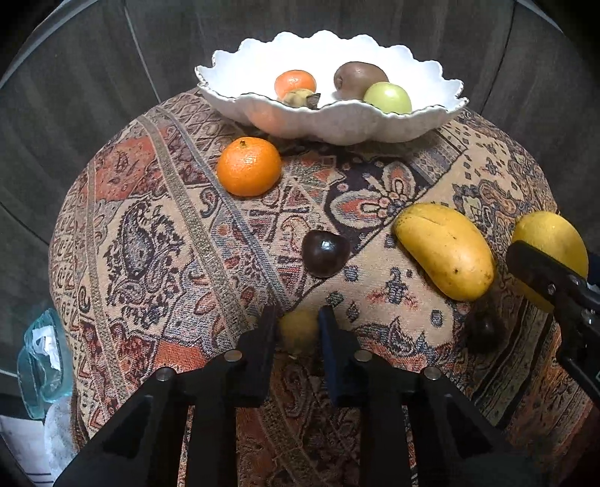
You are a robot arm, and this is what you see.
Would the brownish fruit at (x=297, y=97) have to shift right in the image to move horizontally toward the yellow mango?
yes
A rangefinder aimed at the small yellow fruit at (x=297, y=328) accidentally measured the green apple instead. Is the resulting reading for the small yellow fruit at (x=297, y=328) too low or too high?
too high
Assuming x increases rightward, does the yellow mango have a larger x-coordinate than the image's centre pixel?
yes
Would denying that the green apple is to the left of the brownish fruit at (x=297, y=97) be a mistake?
no
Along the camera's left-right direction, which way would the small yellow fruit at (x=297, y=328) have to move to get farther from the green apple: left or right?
left
